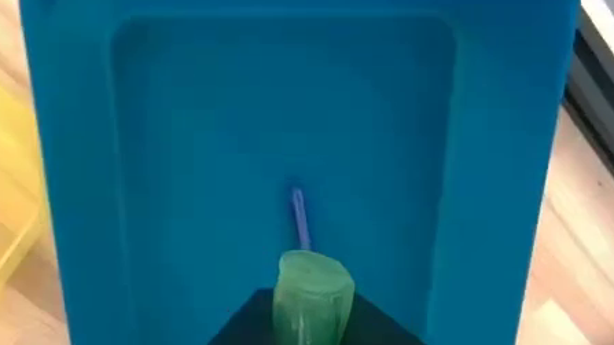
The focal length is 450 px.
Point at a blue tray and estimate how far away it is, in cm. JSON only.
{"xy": [367, 91], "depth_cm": 22.1}
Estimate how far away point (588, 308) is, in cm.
26.0
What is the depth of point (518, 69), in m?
0.176
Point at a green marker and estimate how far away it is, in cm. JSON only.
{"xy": [315, 283], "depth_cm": 8.9}
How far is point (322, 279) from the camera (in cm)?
9.1
